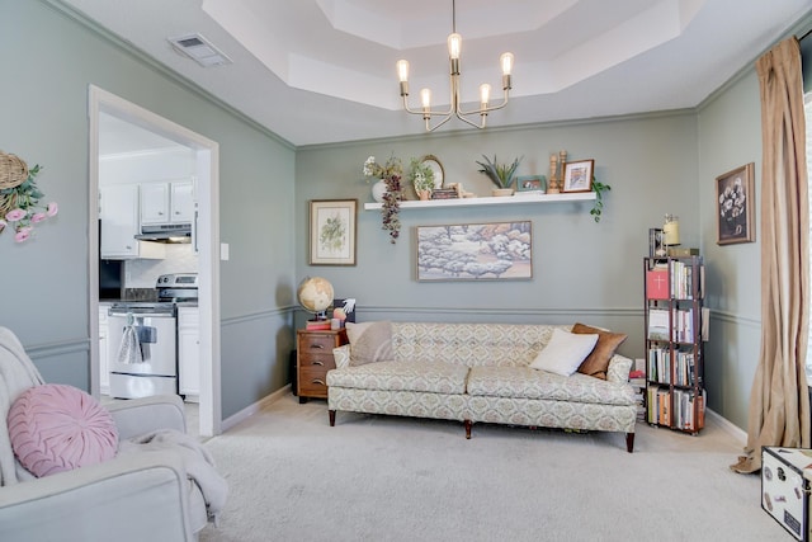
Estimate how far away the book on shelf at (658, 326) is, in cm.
308.0
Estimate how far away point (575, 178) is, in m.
3.570
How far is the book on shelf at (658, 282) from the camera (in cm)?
307.2
